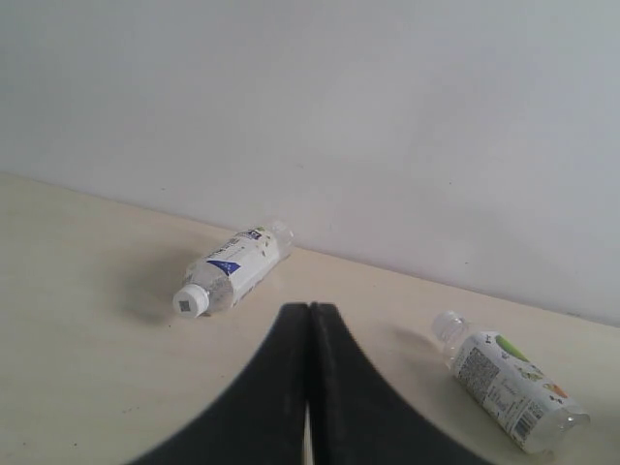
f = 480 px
Question: Report the point-to-point distance between pixel (66, 149) and pixel (353, 57). [centimetres]
Answer: 38.3

Question: Give the depth of pixel (600, 409) relative to the camera. [centimetres]
Answer: 60.1

Question: Tell me if pixel (225, 83) is beyond 30 centimetres from the camera. (Y/N)
Answer: Y

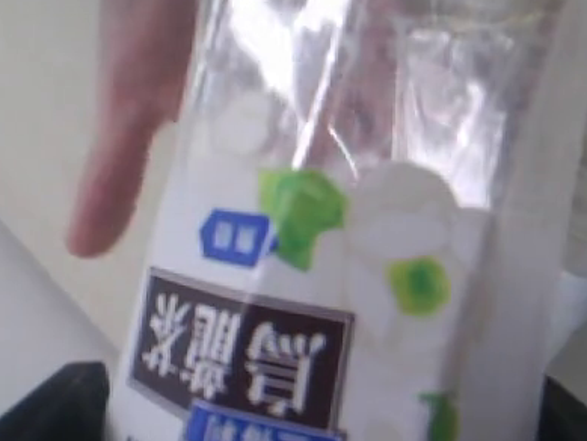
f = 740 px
Question: Report the point-to-point distance between pixel (33, 257) and pixel (547, 429). [centimetres]
Answer: 46.7

Question: Give the depth of pixel (547, 429) relative to the camera. [centimetres]
Answer: 9.4

Question: Tell me if pixel (145, 118) is beyond 34 centimetres from the camera. (Y/N)
Answer: N

